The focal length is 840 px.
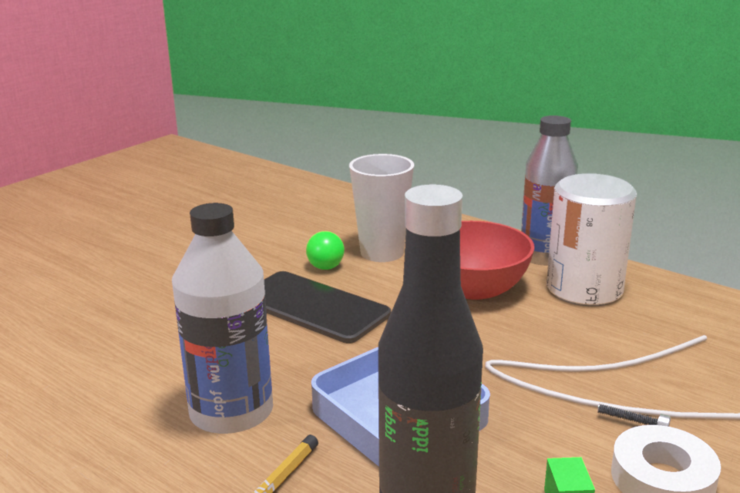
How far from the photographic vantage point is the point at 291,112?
4.444 metres

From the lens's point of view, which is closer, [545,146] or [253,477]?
[253,477]

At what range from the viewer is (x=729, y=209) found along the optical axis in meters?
3.176

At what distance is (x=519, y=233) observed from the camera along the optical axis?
2.739 ft

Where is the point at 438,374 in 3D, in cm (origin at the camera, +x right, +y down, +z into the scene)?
(3.7, 6.9, 45.1)

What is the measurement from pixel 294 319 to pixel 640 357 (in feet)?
1.006

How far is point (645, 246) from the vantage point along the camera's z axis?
9.481 feet

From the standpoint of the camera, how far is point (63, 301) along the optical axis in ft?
2.683

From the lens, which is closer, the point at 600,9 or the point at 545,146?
the point at 545,146

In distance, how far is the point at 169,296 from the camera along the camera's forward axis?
0.824 metres

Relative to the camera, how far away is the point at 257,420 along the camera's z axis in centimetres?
63.6

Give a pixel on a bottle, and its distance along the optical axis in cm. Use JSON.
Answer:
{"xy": [430, 358], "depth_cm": 45.0}

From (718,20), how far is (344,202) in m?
3.262

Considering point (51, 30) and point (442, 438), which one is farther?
point (51, 30)

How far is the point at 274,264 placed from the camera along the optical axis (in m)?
0.886

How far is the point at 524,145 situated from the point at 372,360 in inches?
130.96

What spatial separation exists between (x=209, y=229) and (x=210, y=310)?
0.186 ft

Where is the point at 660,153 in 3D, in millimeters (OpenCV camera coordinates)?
(1310, -418, 3764)
